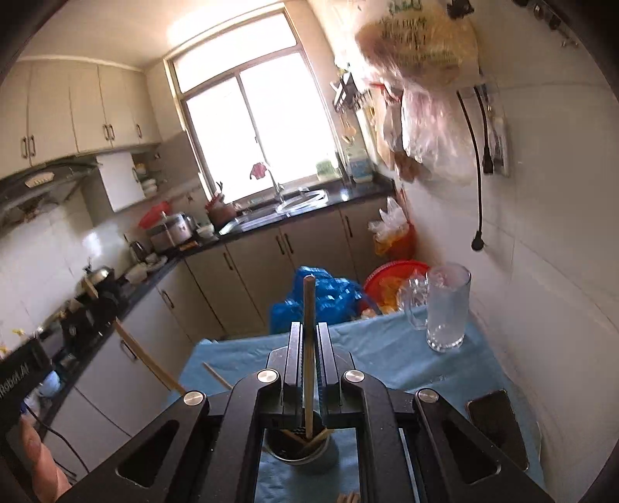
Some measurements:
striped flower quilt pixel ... Not in the image.
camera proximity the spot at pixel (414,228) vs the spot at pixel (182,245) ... The spot at pixel (414,228).
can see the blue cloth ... Y.
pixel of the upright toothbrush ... Not visible.
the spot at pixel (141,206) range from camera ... 1.72 m.
